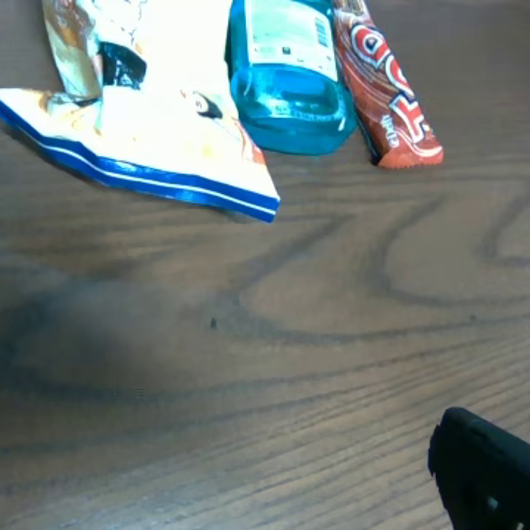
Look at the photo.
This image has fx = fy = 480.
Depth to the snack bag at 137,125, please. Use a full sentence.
The camera sees the snack bag at 137,125 at a depth of 220 millimeters.
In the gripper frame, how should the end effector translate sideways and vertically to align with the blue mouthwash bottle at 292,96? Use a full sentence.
It's 51 millimeters right and 40 millimeters up in the gripper's frame.
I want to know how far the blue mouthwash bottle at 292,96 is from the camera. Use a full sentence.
Seen from the camera, the blue mouthwash bottle at 292,96 lies at a depth of 270 millimeters.
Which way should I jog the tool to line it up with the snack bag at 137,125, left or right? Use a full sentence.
To reach the snack bag at 137,125, the hand has to go left.
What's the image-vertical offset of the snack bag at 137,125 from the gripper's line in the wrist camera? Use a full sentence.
Looking through the wrist camera, the vertical separation between the gripper's forward line and the snack bag at 137,125 is 33 millimeters up.
